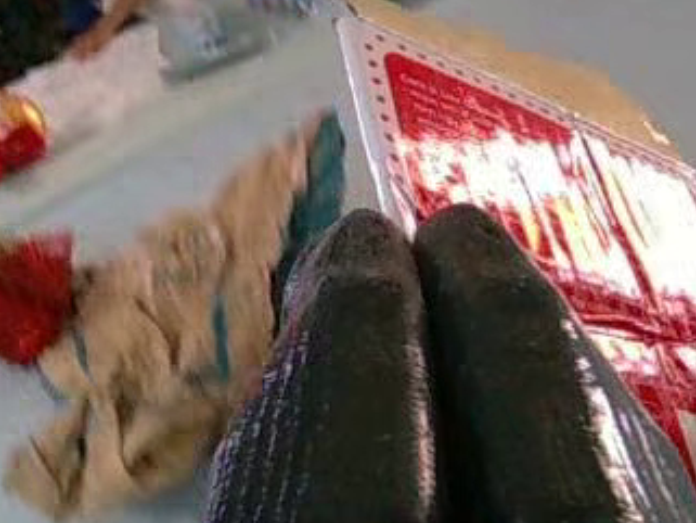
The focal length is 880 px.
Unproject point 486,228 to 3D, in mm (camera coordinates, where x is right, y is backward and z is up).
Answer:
(14, -88, 3)

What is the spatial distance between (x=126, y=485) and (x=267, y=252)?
0.235 ft

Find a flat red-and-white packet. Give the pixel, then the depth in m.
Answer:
(571,213), 0.147 m

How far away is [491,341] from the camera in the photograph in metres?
0.071

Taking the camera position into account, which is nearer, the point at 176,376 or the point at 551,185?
the point at 551,185

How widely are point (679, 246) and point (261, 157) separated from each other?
16.3 cm

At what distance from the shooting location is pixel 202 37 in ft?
4.219

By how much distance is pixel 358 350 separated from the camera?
0.219 ft

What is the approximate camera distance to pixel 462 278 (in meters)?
0.079

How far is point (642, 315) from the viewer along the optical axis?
144 millimetres

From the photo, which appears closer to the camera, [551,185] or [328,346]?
[328,346]

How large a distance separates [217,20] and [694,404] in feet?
4.482

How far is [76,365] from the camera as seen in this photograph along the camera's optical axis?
0.291 meters

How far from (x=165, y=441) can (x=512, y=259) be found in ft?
0.516

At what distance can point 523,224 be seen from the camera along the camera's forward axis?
0.136 m

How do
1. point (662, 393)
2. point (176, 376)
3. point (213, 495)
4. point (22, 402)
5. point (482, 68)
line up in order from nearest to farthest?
point (213, 495), point (662, 393), point (482, 68), point (176, 376), point (22, 402)

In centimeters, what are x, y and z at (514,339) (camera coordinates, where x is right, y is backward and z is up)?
(1.3, -7.0, -0.6)

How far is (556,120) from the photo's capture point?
0.536 feet
